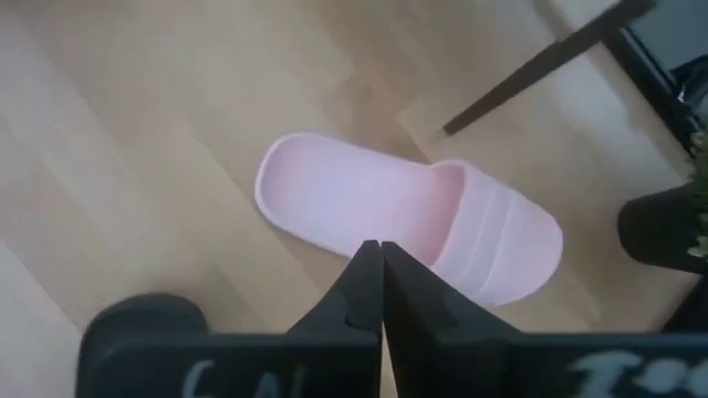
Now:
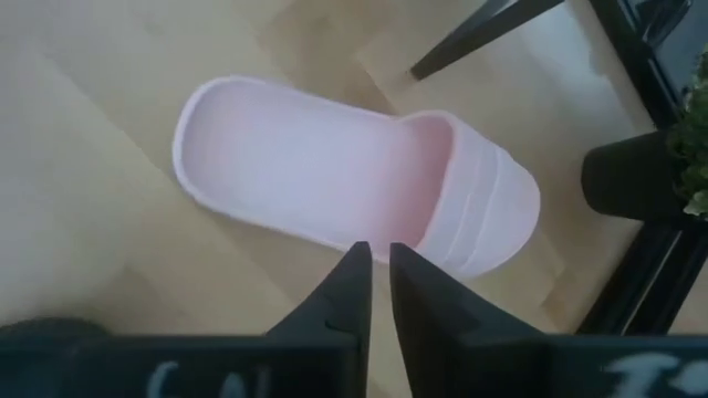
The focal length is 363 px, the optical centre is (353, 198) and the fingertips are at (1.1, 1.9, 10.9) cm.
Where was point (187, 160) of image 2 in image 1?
[265, 192]
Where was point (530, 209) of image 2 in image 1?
[550, 248]
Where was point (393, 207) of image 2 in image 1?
[419, 235]
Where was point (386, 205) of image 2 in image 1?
[413, 233]
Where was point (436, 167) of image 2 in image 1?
[453, 204]
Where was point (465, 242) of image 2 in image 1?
[479, 267]
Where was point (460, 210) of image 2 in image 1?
[474, 240]
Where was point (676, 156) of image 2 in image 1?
[697, 206]
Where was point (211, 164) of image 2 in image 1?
[282, 195]
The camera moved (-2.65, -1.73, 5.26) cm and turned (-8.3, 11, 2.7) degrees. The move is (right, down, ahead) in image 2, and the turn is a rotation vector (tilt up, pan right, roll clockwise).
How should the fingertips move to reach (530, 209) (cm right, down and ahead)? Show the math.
In image 1: (550, 248)
Lens distortion: small
Without the rotation = (550, 248) rotated by (8.3, -11, -2.7) degrees = (467, 186)
Disparity in x = 467 − 530 = -63 px
Pixels from centre = 467 − 353 = 114 px
Depth = (focal length × move right − pixels from centre × move ahead) / disparity = (363 × (-2.65) − 114 × 5.26) / (-63) = (-961.95 − 599.64) / (-63) = -1561.59 / (-63) = 24.8 cm
Right of the camera = (x − centre x) × depth / focal length = (530 − 353) × 24.8 / 363 = 12.1 cm
Down from the camera = (y − centre y) × depth / focal length = (209 − 198) × 24.8 / 363 = 0.8 cm
Offset = (right, down, depth) − fingertips = (12.1, 0.8, 24.8) − (1.1, 1.9, 10.9) = (11.0, -1.1, 13.9) cm
Between the fingers? no
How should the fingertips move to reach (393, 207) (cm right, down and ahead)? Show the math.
In image 1: (419, 235)
Lens distortion: small
Without the rotation = (419, 235) rotated by (8.3, -11, -2.7) degrees = (349, 181)
Disparity in x = 349 − 393 = -44 px
Pixels from centre = 349 − 353 = -4 px
Depth = (focal length × move right − pixels from centre × move ahead) / disparity = (363 × (-2.65) − (-4) × 5.26) / (-44) = (-961.95 − (-21.04)) / (-44) = -940.91 / (-44) = 21.4 cm
Right of the camera = (x − centre x) × depth / focal length = (393 − 353) × 21.4 / 363 = 2.4 cm
Down from the camera = (y − centre y) × depth / focal length = (207 − 198) × 21.4 / 363 = 0.5 cm
Offset = (right, down, depth) − fingertips = (2.4, 0.5, 21.4) − (1.1, 1.9, 10.9) = (1.3, -1.4, 10.5) cm
Between the fingers? no
